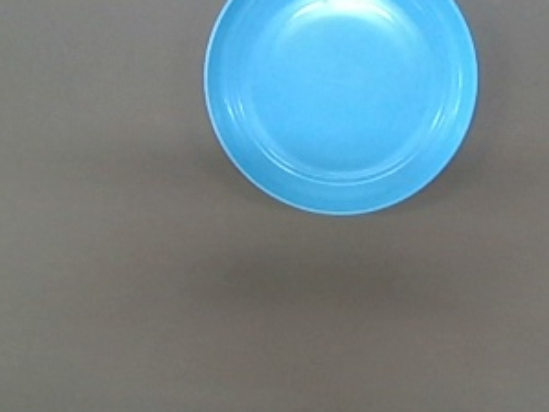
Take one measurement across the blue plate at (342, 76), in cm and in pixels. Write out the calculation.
Actual span ≈ 19.6 cm
Edge pixels: (206, 78), (476, 78)
Span in pixels = 476 - 206 = 270 px
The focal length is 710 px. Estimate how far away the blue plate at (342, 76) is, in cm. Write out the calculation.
Depth = focal length × actual span / span in pixels = 710 × 19.6 / 270 = 51.5 cm
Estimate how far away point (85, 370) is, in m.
0.605
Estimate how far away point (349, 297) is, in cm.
58.0
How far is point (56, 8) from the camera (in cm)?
53.1
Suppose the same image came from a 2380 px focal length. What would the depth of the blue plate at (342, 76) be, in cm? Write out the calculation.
Depth = focal length × actual span / span in pixels = 2380 × 19.6 / 270 = 172.8 cm
